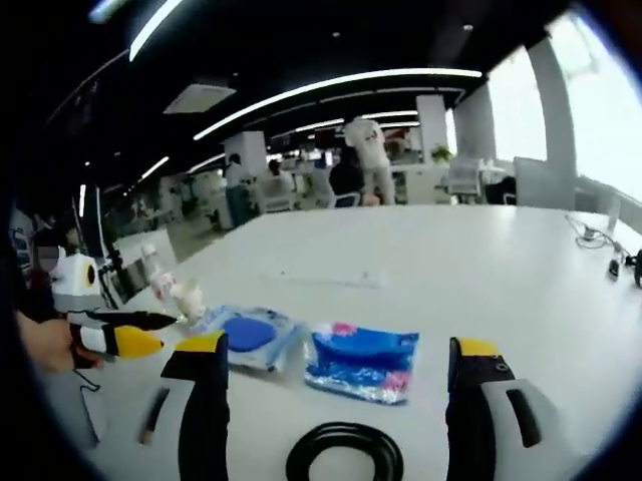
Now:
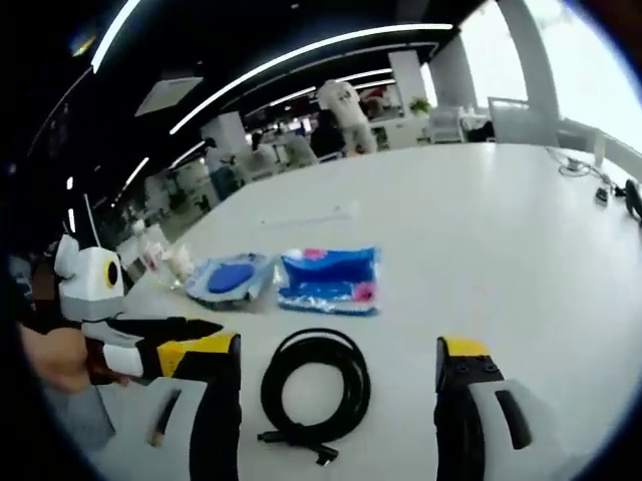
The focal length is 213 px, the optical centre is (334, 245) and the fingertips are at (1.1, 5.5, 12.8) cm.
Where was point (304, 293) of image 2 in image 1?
[333, 373]
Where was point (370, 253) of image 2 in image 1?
[409, 347]
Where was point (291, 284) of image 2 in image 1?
[319, 362]
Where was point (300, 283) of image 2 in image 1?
[329, 362]
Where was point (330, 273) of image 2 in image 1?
[363, 358]
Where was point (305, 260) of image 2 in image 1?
[334, 336]
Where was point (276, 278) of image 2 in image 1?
[305, 354]
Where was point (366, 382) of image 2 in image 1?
[397, 467]
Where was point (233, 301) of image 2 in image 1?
[253, 368]
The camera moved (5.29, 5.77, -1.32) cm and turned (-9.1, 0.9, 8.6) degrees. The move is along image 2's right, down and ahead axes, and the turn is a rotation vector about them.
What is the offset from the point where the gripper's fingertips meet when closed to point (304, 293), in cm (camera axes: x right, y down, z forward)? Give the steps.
In image 1: (333, 373)
Lens distortion: too large to triangulate
Depth ≈ 25.7 cm
Right of the camera = (x - centre x) * depth / focal length = (304 - 334) * 25.7 / 213 = -3.6 cm
Down from the camera = (y - centre y) * depth / focal length = (293 - 245) * 25.7 / 213 = 5.8 cm
From the fingertips = (right, down, depth) - fingertips = (-3.6, 5.8, 25.7) - (1.1, 5.5, 12.8) = (-4.7, 0.3, 12.9) cm
Between the fingers? no
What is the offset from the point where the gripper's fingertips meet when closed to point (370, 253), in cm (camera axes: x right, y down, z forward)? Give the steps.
In image 1: (409, 347)
Lens distortion: too large to triangulate
Depth ≈ 22.9 cm
Right of the camera = (x - centre x) * depth / focal length = (370 - 334) * 22.9 / 213 = 3.9 cm
Down from the camera = (y - centre y) * depth / focal length = (253 - 245) * 22.9 / 213 = 0.9 cm
From the fingertips = (right, down, depth) - fingertips = (3.9, 0.9, 22.9) - (1.1, 5.5, 12.8) = (2.8, -4.6, 10.1) cm
Between the fingers? no
